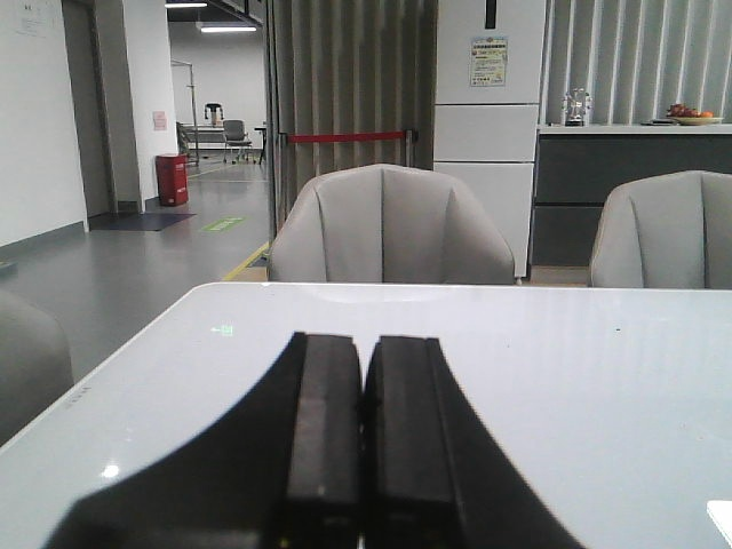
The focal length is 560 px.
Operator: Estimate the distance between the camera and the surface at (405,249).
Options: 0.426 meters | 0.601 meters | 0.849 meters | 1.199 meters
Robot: 1.199 meters
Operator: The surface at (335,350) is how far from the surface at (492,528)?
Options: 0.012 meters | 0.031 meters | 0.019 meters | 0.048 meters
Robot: 0.048 meters
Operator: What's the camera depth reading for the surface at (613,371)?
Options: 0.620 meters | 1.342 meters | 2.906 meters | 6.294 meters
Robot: 0.620 meters
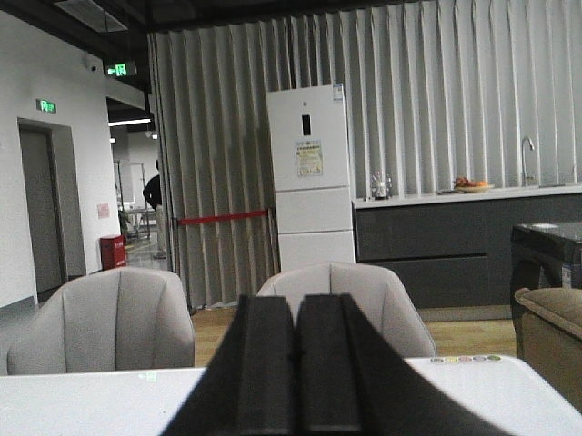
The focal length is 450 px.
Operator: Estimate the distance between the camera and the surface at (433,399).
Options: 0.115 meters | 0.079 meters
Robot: 0.079 meters
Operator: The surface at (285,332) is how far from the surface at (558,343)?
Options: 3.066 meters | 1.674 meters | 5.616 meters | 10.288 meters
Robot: 1.674 meters
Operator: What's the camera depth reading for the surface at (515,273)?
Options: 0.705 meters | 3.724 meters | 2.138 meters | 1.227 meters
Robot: 2.138 meters
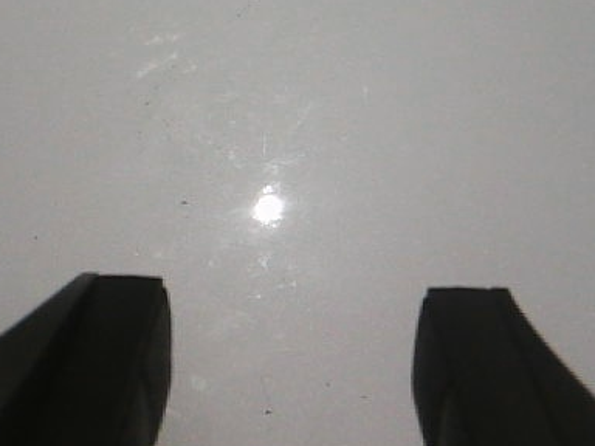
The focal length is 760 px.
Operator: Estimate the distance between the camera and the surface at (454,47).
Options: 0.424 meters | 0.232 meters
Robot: 0.424 meters
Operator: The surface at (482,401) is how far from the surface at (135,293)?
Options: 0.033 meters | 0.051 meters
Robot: 0.051 meters
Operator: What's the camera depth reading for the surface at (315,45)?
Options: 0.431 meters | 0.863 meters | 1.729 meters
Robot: 0.431 meters
